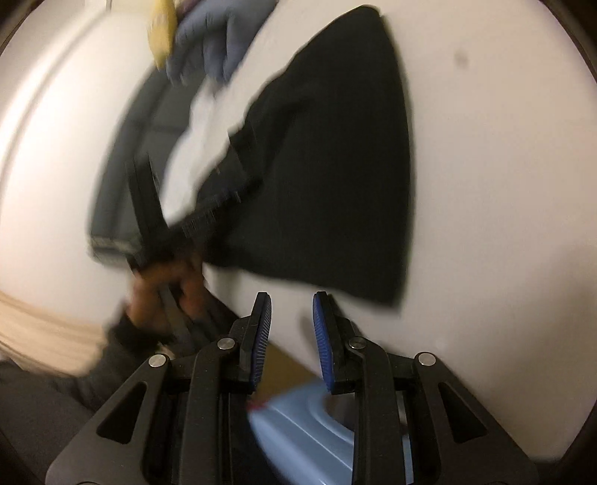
Estimate depth: the surface at [472, 362].
I'd say 7.0 cm.
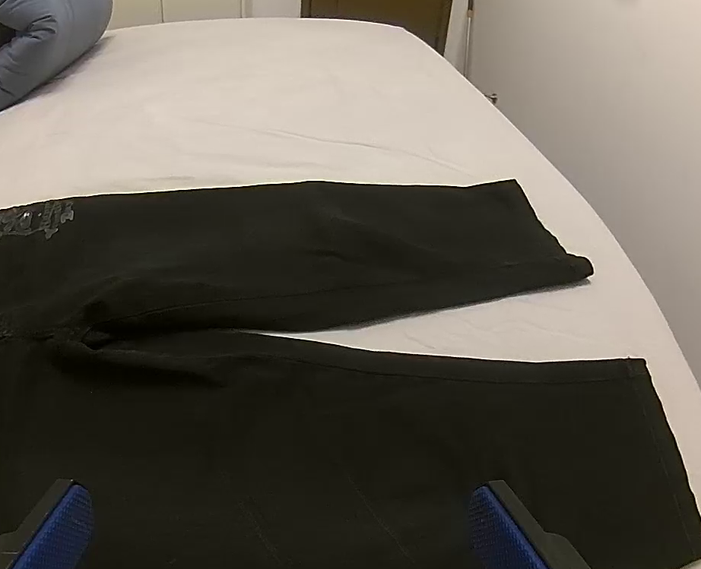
Estimate depth: the surface at [410, 425].
I'd say 37.9 cm.
